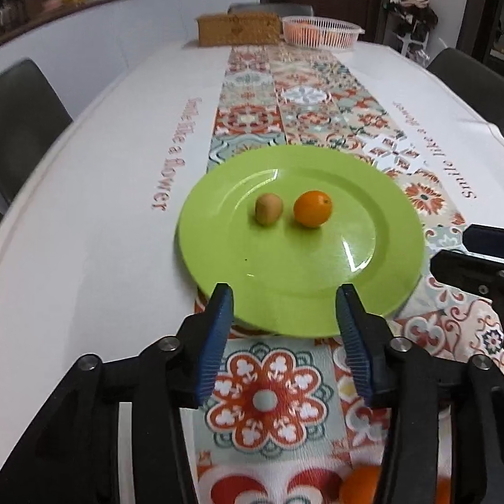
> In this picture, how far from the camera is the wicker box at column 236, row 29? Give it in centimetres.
Around 71.5 cm
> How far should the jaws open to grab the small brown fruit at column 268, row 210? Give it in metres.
Around 0.025 m
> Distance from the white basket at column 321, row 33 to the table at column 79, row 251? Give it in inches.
Around 32.4 in
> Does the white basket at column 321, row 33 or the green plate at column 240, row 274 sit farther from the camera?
The white basket
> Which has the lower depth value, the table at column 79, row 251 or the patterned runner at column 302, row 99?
The table
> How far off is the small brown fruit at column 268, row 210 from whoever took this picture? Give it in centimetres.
Around 25.0 cm
